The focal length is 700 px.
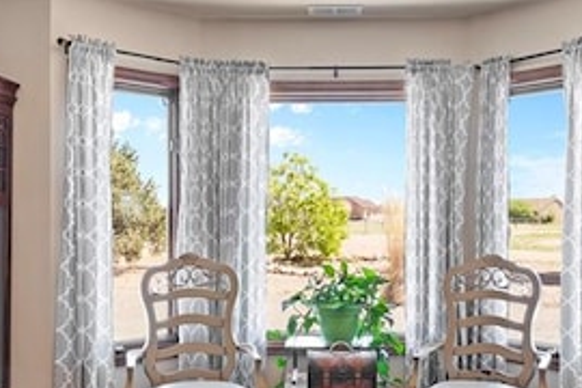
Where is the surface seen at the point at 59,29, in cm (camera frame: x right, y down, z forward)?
(-124, -89, 395)

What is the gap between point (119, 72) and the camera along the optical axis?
423 centimetres

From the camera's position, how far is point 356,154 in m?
4.49

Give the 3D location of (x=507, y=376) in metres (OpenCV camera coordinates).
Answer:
(1.18, 0.99, 3.71)

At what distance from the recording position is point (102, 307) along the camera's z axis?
13.1 ft

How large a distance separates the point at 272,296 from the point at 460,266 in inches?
50.3

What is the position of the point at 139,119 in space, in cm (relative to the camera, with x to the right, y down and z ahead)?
(-91, -45, 438)

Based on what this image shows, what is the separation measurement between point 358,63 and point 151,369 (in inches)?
86.0

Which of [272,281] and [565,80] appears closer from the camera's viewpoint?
[565,80]

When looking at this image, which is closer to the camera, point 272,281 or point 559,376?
point 559,376

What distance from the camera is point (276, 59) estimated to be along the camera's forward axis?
14.5 feet

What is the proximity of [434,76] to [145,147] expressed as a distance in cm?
181

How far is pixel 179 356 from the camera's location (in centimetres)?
406

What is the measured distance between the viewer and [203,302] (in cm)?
414

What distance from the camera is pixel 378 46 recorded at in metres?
4.38

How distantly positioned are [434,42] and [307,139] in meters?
1.00

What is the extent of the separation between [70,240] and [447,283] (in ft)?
6.75

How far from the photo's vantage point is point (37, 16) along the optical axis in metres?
3.91

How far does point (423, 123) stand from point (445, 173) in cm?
32

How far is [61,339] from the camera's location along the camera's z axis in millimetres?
3865
